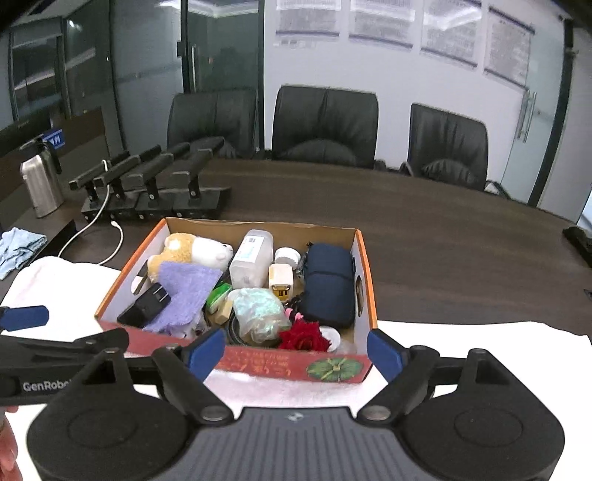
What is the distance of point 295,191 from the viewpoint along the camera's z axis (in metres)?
0.66

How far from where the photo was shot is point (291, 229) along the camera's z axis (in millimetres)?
424

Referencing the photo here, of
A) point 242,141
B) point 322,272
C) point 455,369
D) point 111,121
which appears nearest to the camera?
point 455,369

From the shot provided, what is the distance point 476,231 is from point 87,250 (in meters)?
0.90

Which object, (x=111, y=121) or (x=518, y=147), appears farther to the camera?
(x=111, y=121)

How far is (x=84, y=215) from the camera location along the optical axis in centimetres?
57.4

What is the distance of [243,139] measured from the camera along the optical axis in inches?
48.28

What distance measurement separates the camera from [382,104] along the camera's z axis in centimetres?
220.6

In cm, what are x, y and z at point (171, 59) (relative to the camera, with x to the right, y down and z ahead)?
(-137.5, -227.8, 213.0)

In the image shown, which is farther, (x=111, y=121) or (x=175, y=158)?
(x=111, y=121)

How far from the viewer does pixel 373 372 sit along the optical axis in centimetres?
30.4

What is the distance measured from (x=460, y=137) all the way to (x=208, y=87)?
2.51m

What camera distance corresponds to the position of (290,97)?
3.584 feet

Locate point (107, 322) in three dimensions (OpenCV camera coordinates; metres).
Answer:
(-0.219, 0.063, 0.258)

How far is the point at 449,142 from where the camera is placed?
1.17 meters

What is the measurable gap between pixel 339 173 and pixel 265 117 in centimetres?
223.1

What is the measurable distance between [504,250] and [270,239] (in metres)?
0.54

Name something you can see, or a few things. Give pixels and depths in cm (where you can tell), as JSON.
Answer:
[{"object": "green packet", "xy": [218, 296], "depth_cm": 37.0}, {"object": "steel flask", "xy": [39, 185]}, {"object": "white plug adapter", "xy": [281, 283], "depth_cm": 36.4}]
